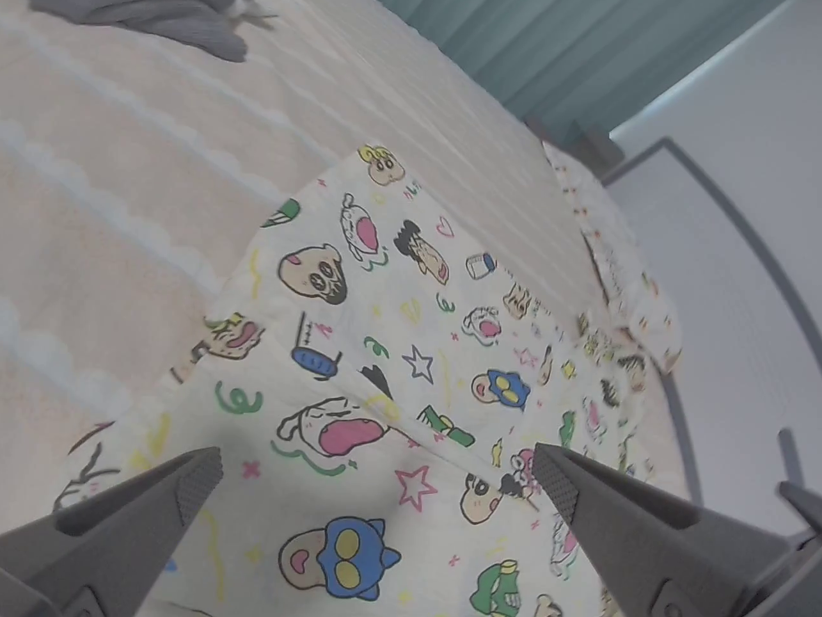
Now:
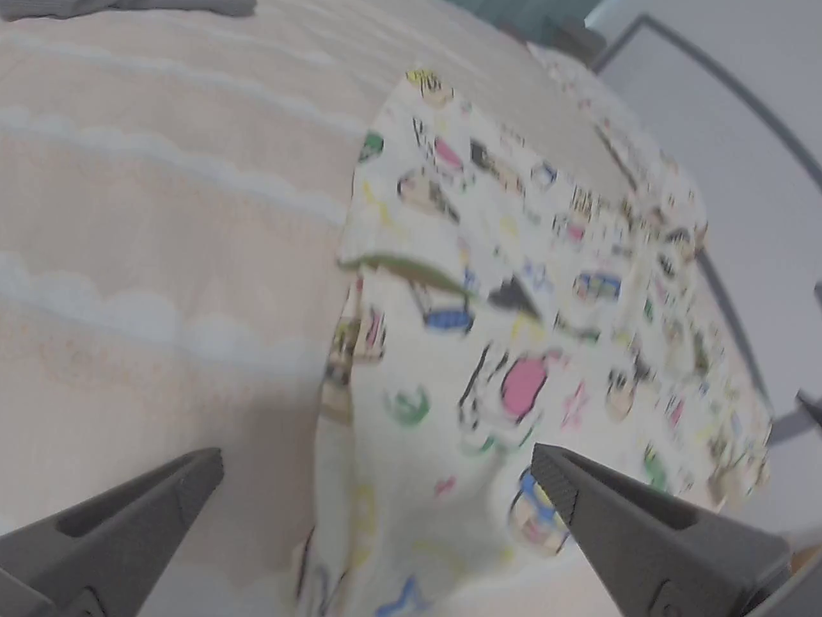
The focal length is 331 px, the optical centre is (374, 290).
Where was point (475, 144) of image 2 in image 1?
[408, 227]
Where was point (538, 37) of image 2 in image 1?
[560, 139]
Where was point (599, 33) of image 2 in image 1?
[620, 147]
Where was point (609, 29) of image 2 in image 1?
[630, 145]
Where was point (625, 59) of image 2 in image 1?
[637, 177]
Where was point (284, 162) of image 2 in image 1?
[174, 214]
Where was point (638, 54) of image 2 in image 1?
[651, 174]
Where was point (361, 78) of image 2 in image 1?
[309, 144]
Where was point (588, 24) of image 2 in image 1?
[612, 136]
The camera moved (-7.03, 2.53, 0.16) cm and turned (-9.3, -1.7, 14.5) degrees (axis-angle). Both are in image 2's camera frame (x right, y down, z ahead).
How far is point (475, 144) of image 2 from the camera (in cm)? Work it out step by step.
Same point in image 1: (408, 227)
Lens distortion: too large to triangulate
Depth ≈ 26.0 cm
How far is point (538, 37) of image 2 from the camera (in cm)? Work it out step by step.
Same point in image 1: (560, 139)
Lens distortion: too large to triangulate
Depth ≈ 129.8 cm
